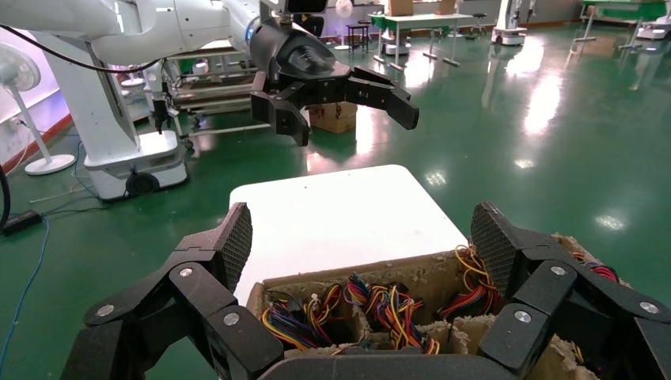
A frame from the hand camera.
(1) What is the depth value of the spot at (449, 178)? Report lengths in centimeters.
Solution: 235.3 centimeters, roughly.
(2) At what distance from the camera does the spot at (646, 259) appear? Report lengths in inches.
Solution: The camera is 65.9 inches from the spot at (646, 259).
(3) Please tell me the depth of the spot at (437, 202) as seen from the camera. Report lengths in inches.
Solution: 84.1 inches or so.
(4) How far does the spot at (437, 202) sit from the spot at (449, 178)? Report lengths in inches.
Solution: approx 12.0 inches
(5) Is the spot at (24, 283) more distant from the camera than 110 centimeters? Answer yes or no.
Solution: yes
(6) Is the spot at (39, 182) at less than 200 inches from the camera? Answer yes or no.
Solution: yes
